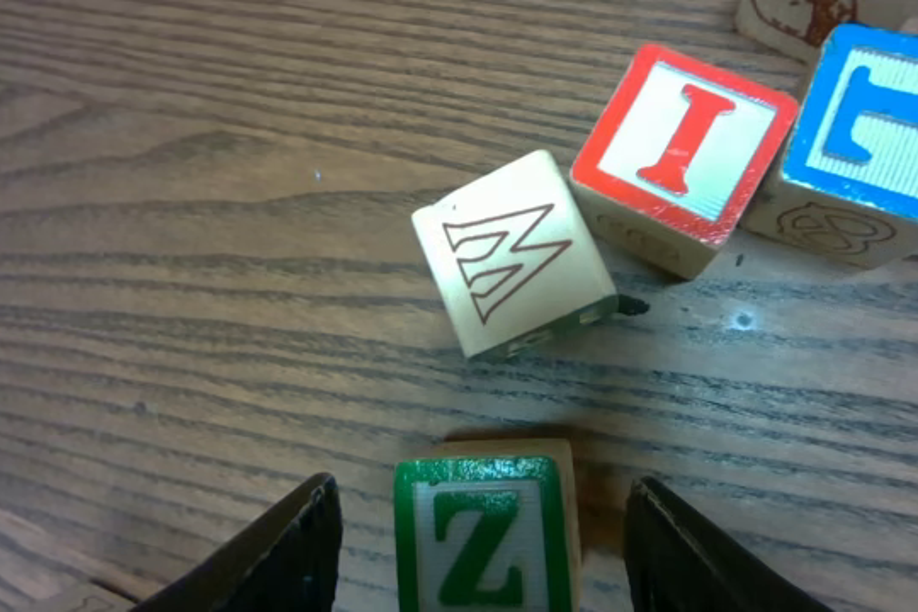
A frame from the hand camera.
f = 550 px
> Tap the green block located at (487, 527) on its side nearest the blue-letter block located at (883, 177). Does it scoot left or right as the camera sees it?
left
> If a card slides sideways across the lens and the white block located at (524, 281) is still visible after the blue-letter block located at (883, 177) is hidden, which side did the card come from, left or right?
right
